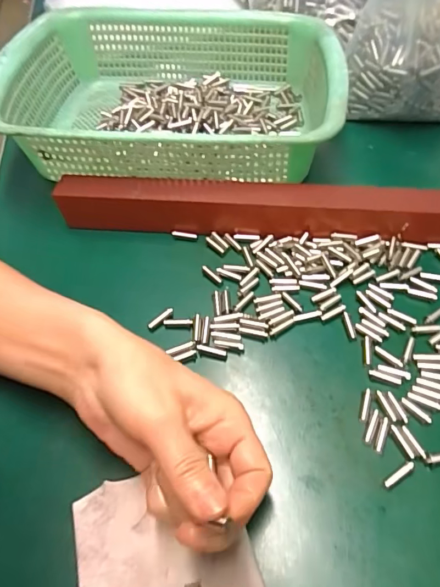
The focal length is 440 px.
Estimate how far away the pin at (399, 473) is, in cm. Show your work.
Edge pixels: (385, 487), (414, 462)
Physical size: about 2.2 cm
Apparent size = sqrt((414 - 385)^2 + (487 - 462)^2) = 38 px
Distance from the camera = focal length * physical size / apparent size = 440 * 2.2 / 38 = 25.5 cm
